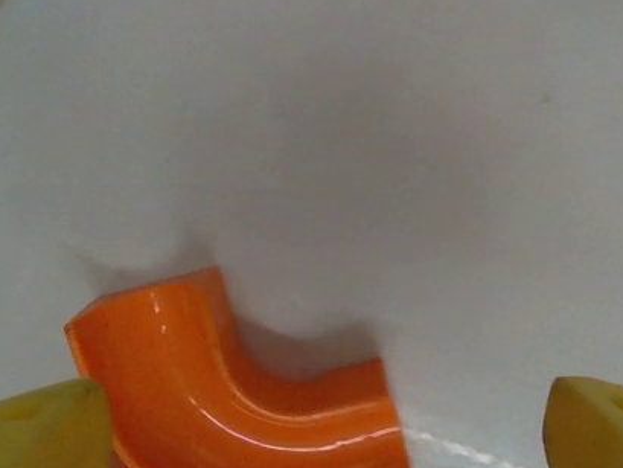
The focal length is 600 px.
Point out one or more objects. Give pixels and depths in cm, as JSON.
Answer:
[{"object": "curved orange lego", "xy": [239, 416], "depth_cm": 13.5}]

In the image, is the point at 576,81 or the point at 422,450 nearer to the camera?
the point at 576,81

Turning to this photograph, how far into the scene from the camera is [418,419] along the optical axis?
150 millimetres

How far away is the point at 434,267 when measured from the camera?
5.59 inches

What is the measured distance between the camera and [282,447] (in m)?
0.137

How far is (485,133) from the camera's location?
13.5 centimetres

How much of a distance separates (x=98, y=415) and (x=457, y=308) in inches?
3.33

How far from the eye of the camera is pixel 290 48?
5.20 inches

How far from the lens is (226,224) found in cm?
14.1

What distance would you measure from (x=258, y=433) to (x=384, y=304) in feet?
0.134

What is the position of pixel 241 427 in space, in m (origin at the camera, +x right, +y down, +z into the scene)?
(-0.015, 0.042, 0.135)

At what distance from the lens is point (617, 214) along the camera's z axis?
138mm

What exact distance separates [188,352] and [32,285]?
4.5cm

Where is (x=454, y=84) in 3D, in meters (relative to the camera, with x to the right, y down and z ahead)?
(0.032, -0.034, 0.133)

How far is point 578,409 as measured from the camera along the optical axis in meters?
0.085

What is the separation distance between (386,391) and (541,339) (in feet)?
0.131

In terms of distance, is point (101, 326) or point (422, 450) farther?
point (422, 450)
